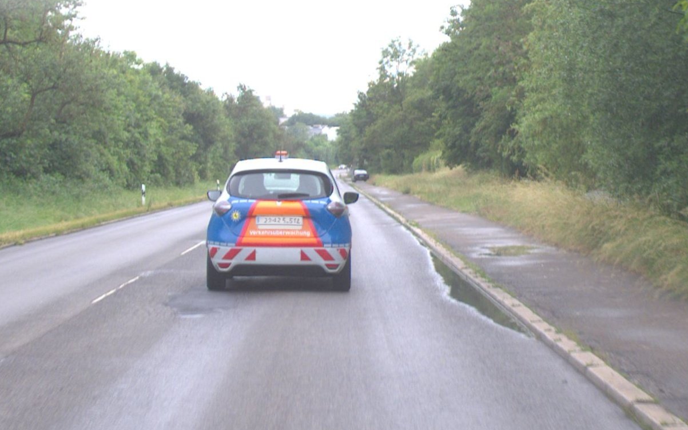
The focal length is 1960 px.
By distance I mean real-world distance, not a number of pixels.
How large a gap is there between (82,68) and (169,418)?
197 feet

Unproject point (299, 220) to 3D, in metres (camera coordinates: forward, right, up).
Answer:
(21.97, -0.50, -0.06)

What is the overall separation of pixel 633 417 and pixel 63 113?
61.5 m

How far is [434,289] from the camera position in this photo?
76.3ft

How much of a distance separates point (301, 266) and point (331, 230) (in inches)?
90.1

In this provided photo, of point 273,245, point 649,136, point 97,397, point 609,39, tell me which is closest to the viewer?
point 97,397

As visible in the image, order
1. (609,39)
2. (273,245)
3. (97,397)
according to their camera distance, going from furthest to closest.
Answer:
1. (609,39)
2. (273,245)
3. (97,397)

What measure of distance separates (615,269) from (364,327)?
24.9ft

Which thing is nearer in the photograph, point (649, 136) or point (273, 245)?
point (273, 245)

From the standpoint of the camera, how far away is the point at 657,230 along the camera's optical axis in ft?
79.5

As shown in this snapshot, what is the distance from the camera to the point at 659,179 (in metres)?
27.6

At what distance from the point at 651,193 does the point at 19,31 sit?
149 feet

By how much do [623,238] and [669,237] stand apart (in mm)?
5920

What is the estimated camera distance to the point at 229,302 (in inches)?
802

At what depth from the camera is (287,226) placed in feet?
72.0

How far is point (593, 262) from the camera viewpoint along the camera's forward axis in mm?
26567

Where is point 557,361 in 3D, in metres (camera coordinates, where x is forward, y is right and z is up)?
(14.91, 1.63, -1.10)

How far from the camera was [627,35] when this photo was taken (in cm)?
2505

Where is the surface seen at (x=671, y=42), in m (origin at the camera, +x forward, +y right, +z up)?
(25.43, 4.25, 2.23)

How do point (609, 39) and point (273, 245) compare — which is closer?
point (273, 245)

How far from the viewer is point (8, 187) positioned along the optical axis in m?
60.8

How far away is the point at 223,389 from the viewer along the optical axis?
1258cm
